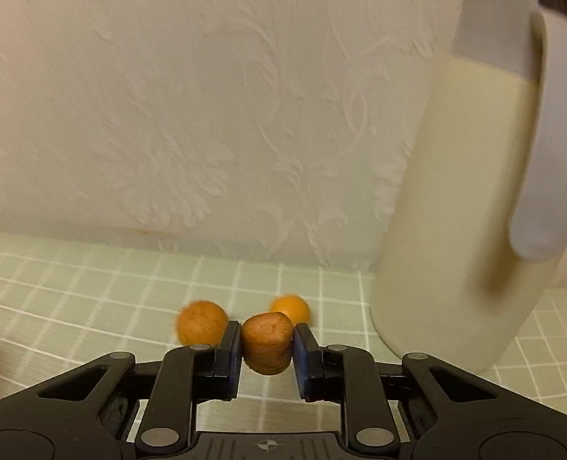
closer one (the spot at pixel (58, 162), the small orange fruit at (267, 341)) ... The small orange fruit at (267, 341)
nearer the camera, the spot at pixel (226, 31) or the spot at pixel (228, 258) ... The spot at pixel (226, 31)
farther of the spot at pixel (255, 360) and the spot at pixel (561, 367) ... The spot at pixel (561, 367)
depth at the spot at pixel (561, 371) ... 24.2 centimetres
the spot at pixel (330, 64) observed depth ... 26.4 centimetres
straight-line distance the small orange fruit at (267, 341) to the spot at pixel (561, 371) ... 30.0 centimetres
